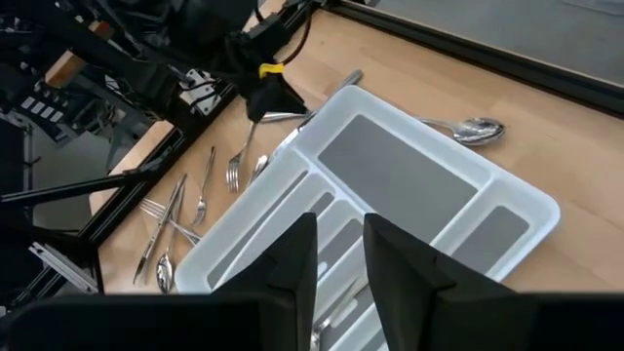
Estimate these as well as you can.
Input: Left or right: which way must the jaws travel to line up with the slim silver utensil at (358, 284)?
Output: right
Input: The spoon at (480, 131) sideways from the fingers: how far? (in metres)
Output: 0.188 metres to the right
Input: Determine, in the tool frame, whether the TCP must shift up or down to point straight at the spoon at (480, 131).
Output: down
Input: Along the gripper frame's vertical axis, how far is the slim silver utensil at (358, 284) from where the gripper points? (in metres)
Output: 0.193 metres down
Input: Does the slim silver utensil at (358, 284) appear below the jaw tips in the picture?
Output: yes
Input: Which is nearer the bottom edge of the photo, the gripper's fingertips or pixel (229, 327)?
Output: pixel (229, 327)
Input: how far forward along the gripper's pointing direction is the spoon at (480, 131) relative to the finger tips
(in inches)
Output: about 10.7 inches
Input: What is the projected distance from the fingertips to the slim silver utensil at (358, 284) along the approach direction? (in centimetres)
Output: about 20.6 centimetres
